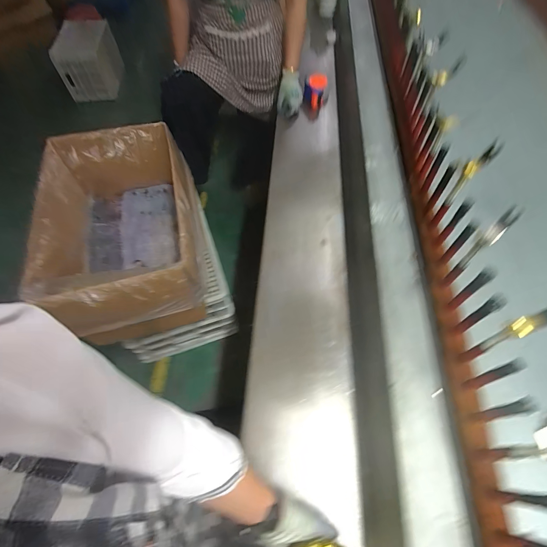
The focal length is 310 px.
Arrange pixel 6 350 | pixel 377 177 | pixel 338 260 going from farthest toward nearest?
pixel 338 260
pixel 377 177
pixel 6 350

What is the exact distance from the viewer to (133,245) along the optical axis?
3.797 feet

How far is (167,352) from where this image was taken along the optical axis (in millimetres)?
1431

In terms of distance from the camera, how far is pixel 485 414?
19.55 inches

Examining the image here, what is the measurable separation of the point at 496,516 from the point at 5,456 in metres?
0.610

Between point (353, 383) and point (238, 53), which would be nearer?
point (353, 383)

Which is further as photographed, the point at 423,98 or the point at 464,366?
the point at 423,98

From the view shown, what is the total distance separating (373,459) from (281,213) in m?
0.744

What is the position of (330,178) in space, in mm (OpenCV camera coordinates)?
(212, -353, 1155)

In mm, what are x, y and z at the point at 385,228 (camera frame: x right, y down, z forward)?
(274, -109, 759)

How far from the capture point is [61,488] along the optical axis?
205 mm

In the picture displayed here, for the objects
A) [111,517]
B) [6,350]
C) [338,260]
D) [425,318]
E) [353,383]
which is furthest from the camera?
[338,260]

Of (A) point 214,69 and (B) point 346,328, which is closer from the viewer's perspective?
(B) point 346,328

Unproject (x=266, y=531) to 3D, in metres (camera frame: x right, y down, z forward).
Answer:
(-0.011, 0.393, 0.475)

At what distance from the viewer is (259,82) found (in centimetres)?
131.8

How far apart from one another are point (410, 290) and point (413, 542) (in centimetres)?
43.1

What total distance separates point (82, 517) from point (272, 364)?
581 millimetres

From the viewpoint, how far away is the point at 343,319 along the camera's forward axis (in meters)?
0.821

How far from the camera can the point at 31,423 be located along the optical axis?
0.636ft

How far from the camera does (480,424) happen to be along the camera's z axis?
49.9 centimetres

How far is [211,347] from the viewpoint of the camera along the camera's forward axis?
149.4 cm

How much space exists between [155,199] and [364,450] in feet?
3.746

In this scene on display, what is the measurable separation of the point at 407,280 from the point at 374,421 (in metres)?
0.323
